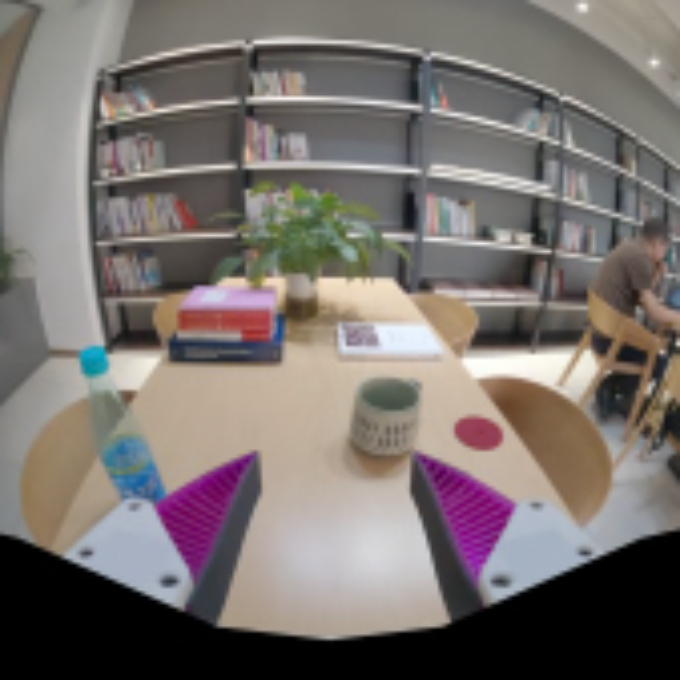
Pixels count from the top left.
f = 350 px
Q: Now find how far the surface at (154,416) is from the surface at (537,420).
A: ~31 inches.
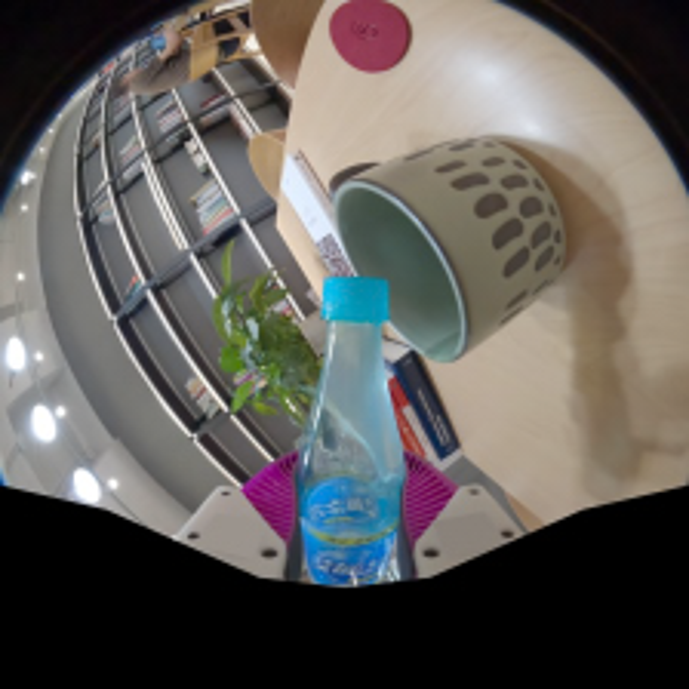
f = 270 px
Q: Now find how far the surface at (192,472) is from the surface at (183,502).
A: ~22 inches.
